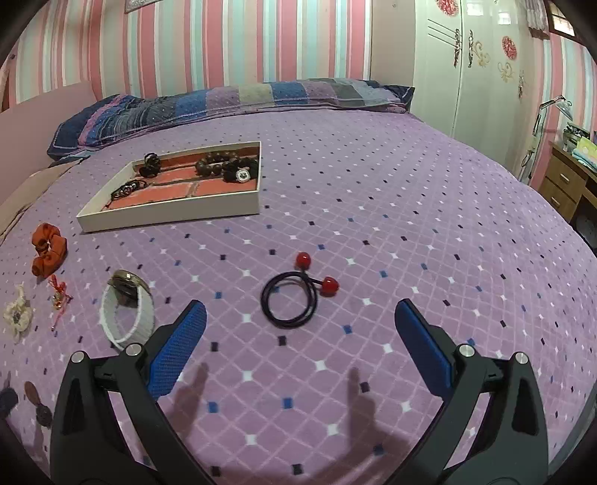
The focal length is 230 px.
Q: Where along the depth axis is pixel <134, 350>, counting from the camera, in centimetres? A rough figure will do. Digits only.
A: 6
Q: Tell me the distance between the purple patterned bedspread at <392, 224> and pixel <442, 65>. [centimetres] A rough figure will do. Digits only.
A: 145
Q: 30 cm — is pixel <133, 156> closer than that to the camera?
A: no
